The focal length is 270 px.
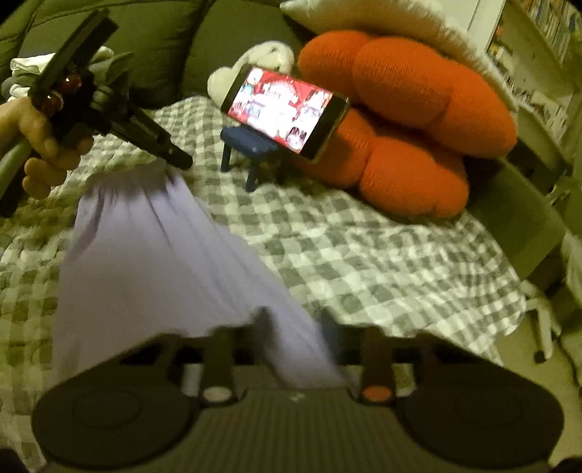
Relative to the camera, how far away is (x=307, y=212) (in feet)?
0.96

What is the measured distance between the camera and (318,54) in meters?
0.29

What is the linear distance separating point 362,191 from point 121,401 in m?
0.33

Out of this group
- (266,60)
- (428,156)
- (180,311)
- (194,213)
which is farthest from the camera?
(266,60)

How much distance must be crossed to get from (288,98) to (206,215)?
0.16 m

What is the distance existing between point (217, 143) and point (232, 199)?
12.9 cm

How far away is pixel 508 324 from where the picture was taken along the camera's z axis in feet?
1.05

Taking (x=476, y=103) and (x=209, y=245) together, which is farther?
(x=476, y=103)

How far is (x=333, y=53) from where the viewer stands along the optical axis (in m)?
0.28

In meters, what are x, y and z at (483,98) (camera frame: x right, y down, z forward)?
(0.226, -0.185, 0.233)

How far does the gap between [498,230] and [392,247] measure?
0.25 m

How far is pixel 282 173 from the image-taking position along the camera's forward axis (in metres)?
0.34

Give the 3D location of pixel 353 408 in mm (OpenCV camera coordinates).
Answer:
(12, 34, 50)

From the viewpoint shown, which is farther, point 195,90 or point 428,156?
point 195,90

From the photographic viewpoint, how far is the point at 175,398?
0.163 ft

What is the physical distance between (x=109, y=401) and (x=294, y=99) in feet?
0.97

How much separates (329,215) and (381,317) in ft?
0.49

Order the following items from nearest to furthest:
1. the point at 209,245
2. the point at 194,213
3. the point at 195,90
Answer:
the point at 209,245 → the point at 194,213 → the point at 195,90

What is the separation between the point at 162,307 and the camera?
14.5 cm

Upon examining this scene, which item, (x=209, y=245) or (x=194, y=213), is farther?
(x=194, y=213)

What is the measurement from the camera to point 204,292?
160mm

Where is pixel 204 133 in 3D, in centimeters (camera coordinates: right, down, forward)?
(-14.1, -17.8, 36.7)

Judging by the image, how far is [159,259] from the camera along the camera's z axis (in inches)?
6.63
